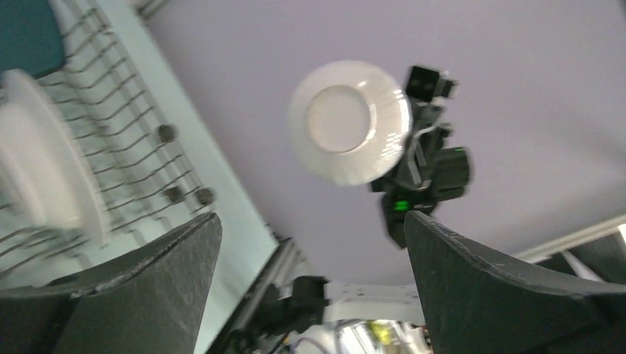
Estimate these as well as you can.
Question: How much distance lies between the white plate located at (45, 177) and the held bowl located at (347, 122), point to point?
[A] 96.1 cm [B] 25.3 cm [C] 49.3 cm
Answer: [B] 25.3 cm

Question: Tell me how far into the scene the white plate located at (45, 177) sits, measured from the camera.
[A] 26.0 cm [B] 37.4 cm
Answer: [A] 26.0 cm

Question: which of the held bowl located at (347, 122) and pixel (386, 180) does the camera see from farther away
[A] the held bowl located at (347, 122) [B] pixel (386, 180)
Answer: [B] pixel (386, 180)

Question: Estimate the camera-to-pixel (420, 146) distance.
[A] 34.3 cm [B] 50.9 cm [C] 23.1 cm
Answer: [A] 34.3 cm

